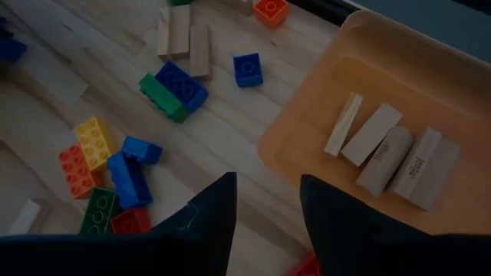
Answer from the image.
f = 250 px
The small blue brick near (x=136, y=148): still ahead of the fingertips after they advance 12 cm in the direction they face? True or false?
true
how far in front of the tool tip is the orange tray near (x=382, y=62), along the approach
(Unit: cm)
The orange tray is 20.8 cm ahead.
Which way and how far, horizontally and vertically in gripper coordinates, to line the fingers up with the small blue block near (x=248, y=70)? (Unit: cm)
You'd move 1.0 cm to the left and 2.8 cm up.
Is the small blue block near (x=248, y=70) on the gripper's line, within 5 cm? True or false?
true
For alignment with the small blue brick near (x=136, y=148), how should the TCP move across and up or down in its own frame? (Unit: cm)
The sideways and vertical offset from the gripper's axis to the small blue brick near (x=136, y=148) is 13.7 cm to the left and 5.3 cm down.
